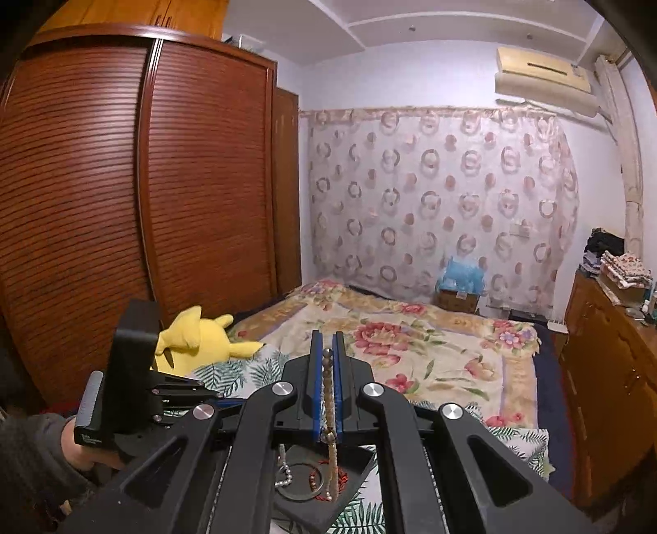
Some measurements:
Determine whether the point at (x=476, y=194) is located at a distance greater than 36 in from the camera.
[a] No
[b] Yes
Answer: b
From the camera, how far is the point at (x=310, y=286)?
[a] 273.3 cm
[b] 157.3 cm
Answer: b
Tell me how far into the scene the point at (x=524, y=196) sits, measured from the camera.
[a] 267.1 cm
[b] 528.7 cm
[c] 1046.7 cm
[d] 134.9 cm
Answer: d
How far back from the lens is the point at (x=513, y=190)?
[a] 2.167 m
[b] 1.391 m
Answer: b
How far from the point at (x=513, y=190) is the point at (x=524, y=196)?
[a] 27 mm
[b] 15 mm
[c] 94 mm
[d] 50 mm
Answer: c
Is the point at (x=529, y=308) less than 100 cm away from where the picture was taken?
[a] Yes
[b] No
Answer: b
